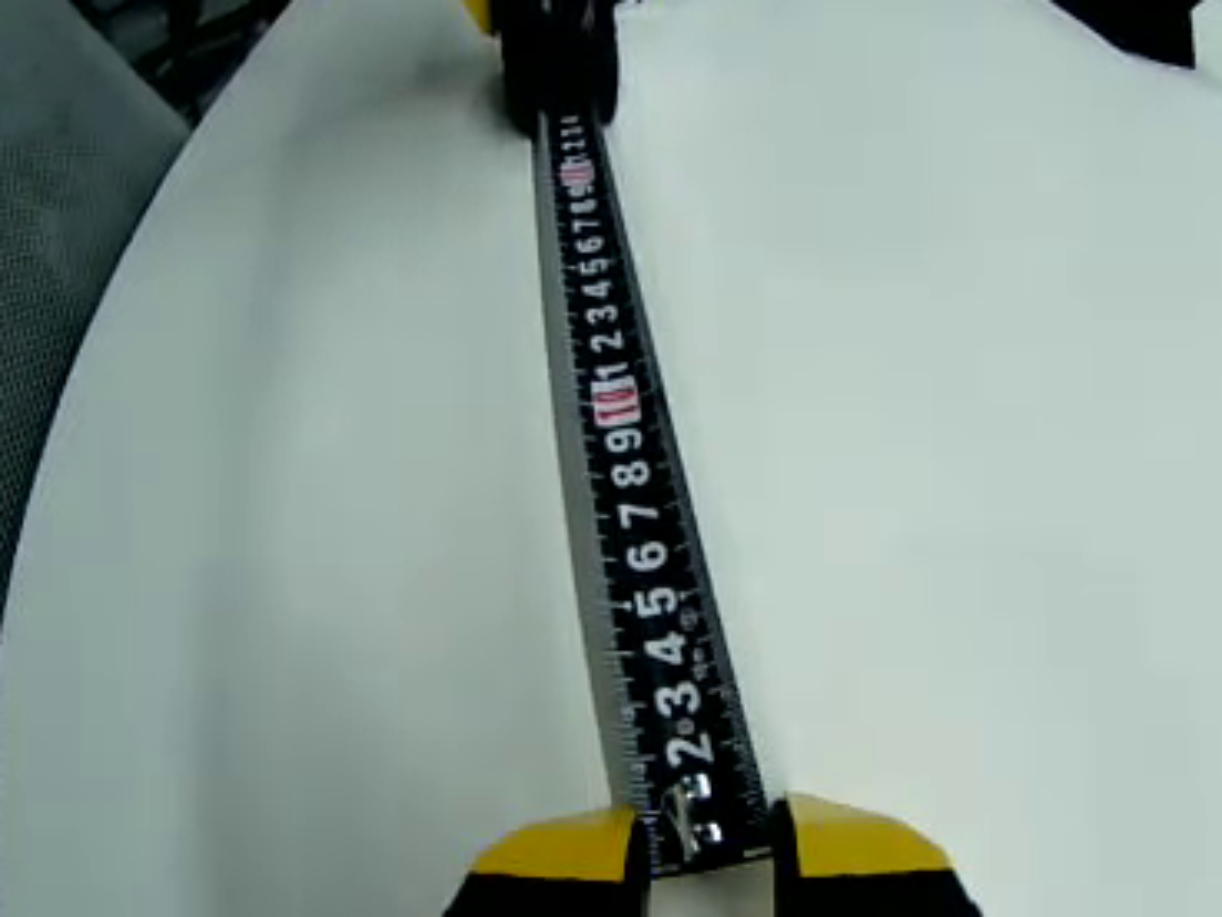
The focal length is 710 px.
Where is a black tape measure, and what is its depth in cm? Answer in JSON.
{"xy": [682, 765], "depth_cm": 11.9}
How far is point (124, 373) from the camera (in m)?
0.193
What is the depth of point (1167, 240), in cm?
22.7
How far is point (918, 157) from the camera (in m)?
0.244
